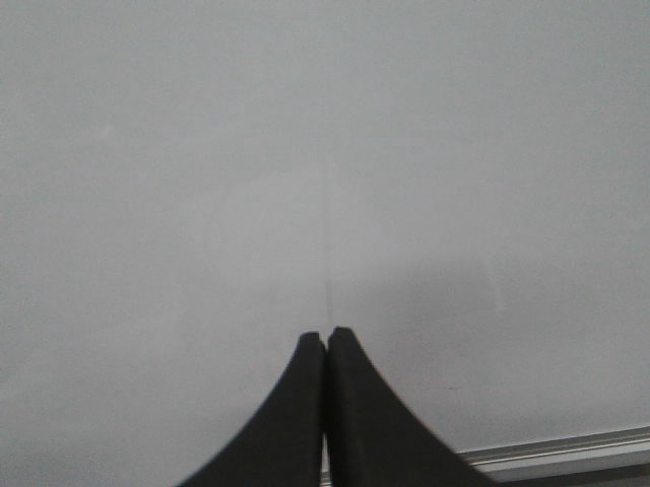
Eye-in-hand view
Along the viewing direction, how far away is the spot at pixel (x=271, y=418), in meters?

Roughly 0.078m from the viewpoint.

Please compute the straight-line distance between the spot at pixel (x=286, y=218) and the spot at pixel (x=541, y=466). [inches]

The distance is about 6.5in.

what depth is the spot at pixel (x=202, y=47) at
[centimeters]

Depth: 22.1cm.

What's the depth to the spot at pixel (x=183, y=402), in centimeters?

Roughly 24.9cm from the viewpoint.

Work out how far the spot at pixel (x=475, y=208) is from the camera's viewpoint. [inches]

Depth: 8.6in.

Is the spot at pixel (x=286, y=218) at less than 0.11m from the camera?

no

